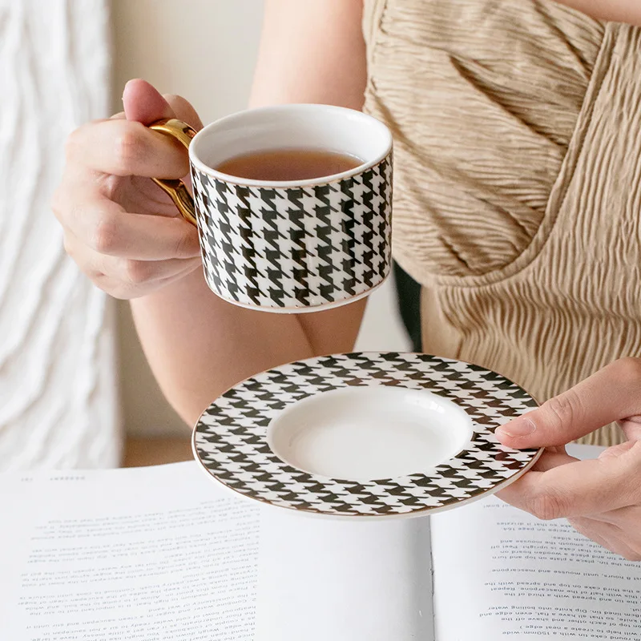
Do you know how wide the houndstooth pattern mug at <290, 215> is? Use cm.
8.9 centimeters.
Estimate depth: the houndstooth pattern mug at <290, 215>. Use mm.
469 millimeters.
